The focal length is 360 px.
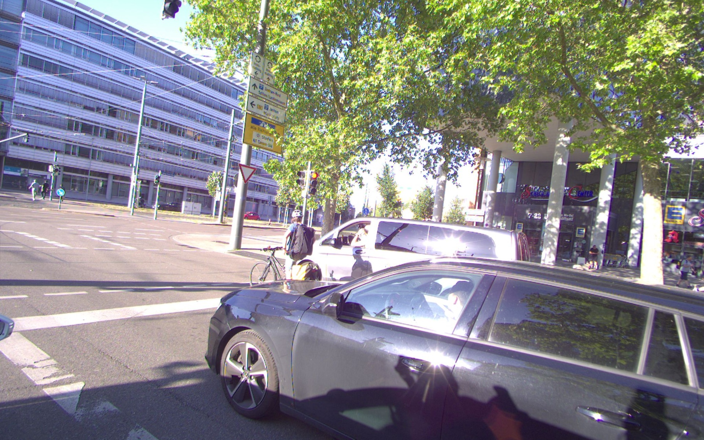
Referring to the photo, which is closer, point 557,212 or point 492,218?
point 557,212

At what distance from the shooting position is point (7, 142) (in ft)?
150

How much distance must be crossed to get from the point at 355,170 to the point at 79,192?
5463 cm

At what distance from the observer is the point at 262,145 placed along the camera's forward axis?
15034mm

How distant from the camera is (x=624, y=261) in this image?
30.2 m

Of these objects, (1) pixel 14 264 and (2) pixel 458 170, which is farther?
(2) pixel 458 170

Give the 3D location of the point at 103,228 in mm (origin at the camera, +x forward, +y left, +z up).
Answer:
(16631, 11481, 39)

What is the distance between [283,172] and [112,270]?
10.5 m

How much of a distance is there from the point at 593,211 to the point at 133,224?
111 feet

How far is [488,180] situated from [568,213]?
32.5ft

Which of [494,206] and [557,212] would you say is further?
[494,206]

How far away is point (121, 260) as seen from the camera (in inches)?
361

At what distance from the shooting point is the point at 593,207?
98.6ft

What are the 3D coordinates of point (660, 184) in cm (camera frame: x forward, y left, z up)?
(1136, -963, 138)

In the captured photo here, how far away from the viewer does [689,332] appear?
5.52 feet

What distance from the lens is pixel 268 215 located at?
77.1 metres

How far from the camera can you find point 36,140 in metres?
47.4

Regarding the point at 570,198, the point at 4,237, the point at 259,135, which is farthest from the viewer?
the point at 570,198

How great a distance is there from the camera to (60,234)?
42.2 feet

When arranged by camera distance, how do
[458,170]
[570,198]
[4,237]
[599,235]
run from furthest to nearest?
[570,198] > [599,235] > [458,170] > [4,237]

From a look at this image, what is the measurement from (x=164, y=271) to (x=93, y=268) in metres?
1.37

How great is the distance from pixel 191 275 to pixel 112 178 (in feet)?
188

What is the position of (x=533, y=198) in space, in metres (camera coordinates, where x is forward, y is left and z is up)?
(37.32, -18.53, 3.11)
